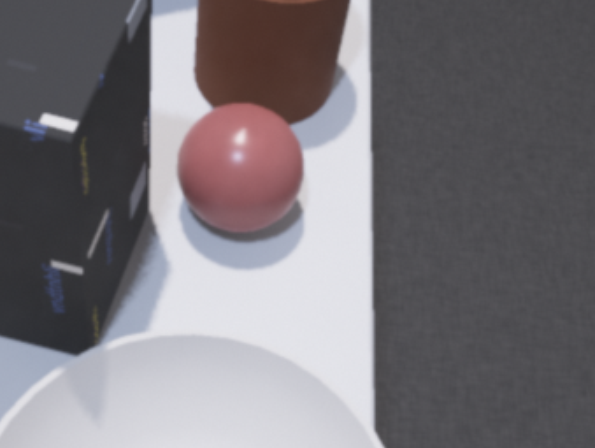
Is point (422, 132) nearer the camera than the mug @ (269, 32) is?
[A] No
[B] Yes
A
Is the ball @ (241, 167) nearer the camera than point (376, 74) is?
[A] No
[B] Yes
B
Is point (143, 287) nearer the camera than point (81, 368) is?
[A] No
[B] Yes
A
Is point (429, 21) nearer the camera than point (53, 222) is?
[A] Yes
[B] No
B
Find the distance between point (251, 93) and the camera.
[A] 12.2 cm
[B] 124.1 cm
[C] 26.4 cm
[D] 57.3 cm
D
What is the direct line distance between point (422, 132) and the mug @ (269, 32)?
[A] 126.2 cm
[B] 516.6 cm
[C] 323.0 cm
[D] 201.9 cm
A
